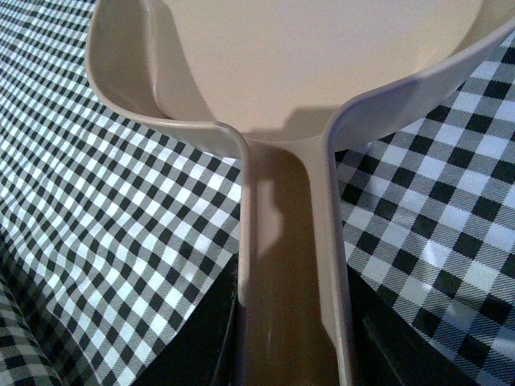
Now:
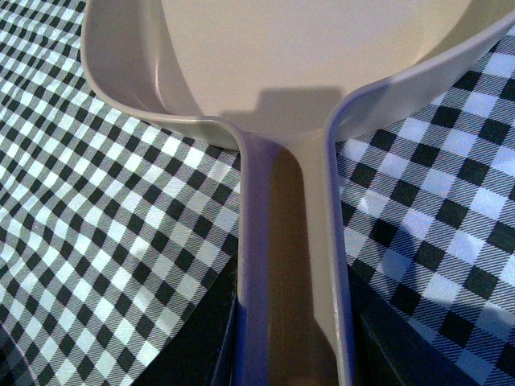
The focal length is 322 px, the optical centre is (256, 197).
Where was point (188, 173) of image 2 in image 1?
[232, 205]
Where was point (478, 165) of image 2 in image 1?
[491, 201]
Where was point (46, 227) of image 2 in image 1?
[109, 250]
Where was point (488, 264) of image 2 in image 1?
[503, 291]
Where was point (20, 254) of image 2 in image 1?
[86, 273]
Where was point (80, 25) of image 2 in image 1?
hidden
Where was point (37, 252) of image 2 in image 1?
[101, 272]
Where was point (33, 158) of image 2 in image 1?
[97, 190]
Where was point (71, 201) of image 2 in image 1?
[130, 228]
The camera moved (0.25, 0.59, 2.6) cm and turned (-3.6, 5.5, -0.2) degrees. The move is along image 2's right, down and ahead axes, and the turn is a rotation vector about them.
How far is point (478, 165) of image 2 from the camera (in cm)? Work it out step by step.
Match in image 1: (491, 201)
Lens distortion: small
Without the rotation = (491, 201) rotated by (3.6, -5.5, 0.2) degrees = (447, 182)
Shift in x = 447 - 478 = -31 px
Pixels from centre = 447 - 256 = 191 px
Depth = (focal length * move right - pixels from centre * move ahead) / shift = (322 * 0.25 - 191 * 2.6) / (-31) = (80.5 - 496.6) / (-31) = -416.1 / (-31) = 13.4 cm
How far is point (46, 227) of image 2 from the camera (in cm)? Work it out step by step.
Match in image 1: (109, 250)
Lens distortion: small
Without the rotation = (109, 250) rotated by (3.6, -5.5, 0.2) degrees = (71, 231)
Shift in x = 71 - 46 = 25 px
Pixels from centre = 71 - 256 = -185 px
Depth = (focal length * move right - pixels from centre * move ahead) / shift = (322 * 0.25 - (-185) * 2.6) / 25 = (80.5 - (-481)) / 25 = 561.5 / 25 = 22.5 cm
